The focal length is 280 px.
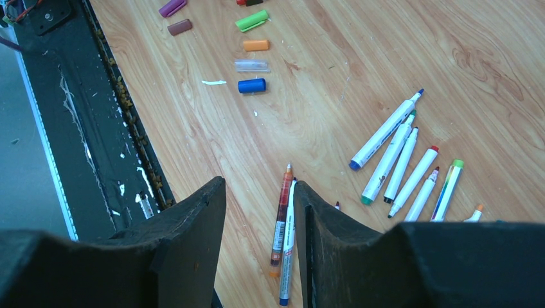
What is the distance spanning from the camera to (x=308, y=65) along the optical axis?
12.85 inches

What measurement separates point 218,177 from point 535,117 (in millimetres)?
314

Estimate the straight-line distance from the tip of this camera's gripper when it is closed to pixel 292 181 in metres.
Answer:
0.156

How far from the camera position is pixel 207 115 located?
0.343m

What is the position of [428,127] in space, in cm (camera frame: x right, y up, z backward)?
(16.7, 2.6, -28.7)

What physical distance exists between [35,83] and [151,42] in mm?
196

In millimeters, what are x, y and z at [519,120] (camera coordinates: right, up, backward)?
(247, 32, -270)

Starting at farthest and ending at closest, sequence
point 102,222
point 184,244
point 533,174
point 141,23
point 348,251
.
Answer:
point 141,23 > point 102,222 > point 533,174 > point 184,244 > point 348,251

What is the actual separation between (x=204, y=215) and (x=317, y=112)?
239mm

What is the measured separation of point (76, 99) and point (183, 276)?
1.364 feet

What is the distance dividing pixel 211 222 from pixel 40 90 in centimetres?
44.8

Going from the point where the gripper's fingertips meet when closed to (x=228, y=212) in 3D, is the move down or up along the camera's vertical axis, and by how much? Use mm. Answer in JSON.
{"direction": "down", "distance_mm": 51}

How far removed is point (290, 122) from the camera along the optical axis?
31.9cm

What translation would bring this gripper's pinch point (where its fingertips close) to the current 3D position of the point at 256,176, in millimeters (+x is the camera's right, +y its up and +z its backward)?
(-10, -9, -168)

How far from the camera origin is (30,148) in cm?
39.2

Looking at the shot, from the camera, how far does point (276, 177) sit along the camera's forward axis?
1.023 ft

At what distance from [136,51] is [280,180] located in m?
0.274

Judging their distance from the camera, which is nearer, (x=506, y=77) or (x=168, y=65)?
(x=506, y=77)

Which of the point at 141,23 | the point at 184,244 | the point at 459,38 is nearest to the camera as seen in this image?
the point at 184,244

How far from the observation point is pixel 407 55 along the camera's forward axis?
304 millimetres

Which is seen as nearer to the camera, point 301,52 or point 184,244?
point 184,244

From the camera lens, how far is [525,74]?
0.905 feet

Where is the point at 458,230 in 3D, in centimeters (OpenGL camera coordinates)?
(2.3, -1.0, -3.4)

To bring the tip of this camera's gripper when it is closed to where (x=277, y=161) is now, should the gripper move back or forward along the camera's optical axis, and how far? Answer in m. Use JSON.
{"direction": "forward", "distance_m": 0.166}

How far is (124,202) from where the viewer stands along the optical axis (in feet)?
1.140

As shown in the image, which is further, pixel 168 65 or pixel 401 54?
pixel 168 65

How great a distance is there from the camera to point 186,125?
34.7cm
